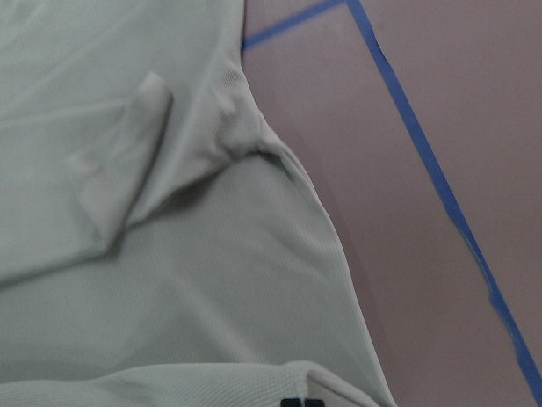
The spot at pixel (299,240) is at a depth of 31.0 centimetres.
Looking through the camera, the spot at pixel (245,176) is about 32.5 centimetres away.
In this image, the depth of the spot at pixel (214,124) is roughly 33.5 centimetres.
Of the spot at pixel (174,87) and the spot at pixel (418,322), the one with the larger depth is the spot at pixel (174,87).
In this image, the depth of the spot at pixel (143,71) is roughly 35.0 centimetres.
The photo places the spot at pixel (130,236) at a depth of 33.5 centimetres.
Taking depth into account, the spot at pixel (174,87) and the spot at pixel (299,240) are 16.8 centimetres apart.
